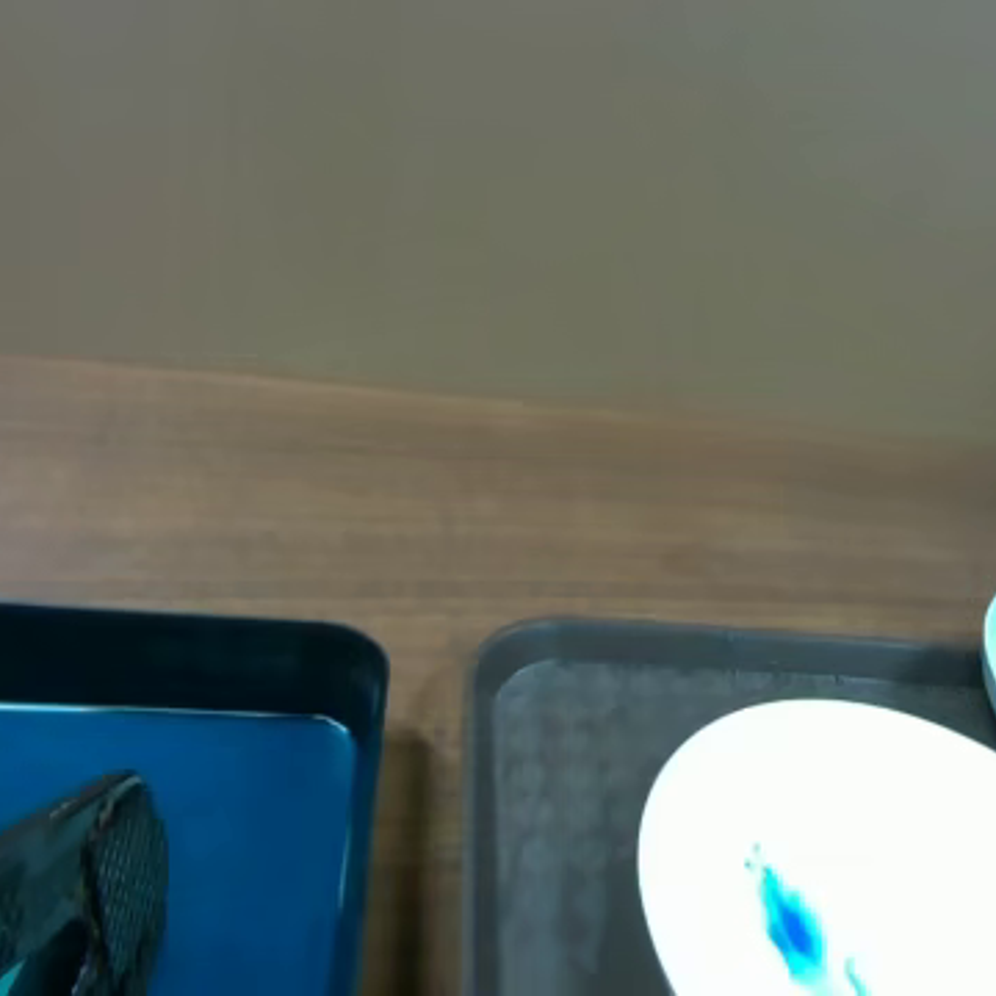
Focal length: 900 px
* **depth at the tray at 596,693:** 14.7 in
* **end effector lateral offset to the tray at 596,693:** 0.3 in to the left
